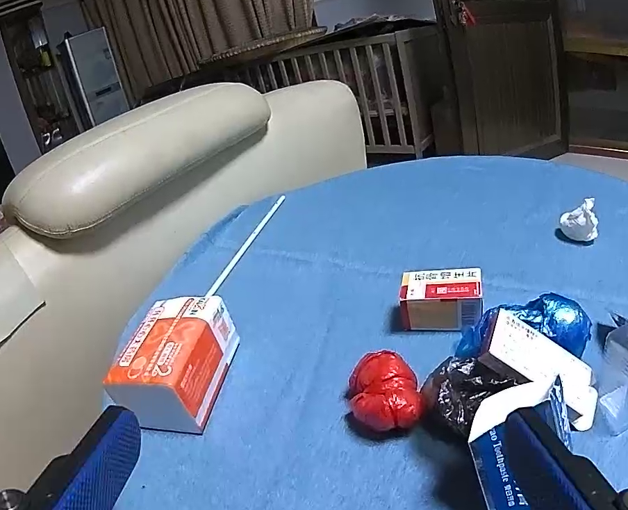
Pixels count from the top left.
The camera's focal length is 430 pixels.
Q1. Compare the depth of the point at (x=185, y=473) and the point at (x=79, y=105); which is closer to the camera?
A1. point at (x=185, y=473)

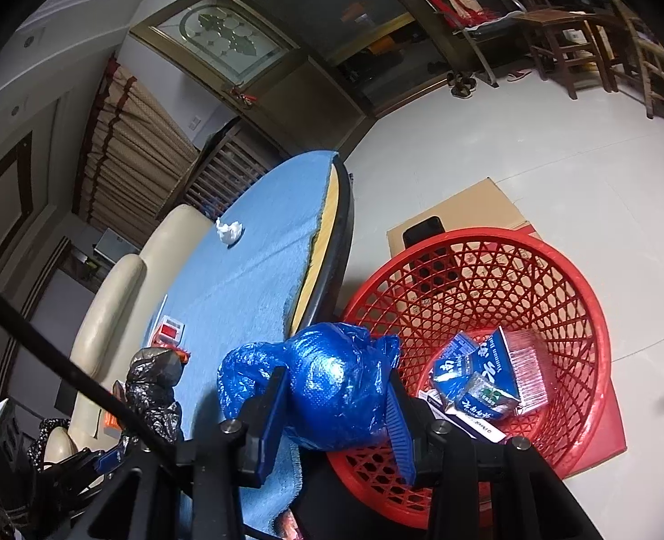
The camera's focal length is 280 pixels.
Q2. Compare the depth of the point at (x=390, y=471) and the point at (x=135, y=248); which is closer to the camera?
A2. point at (x=390, y=471)

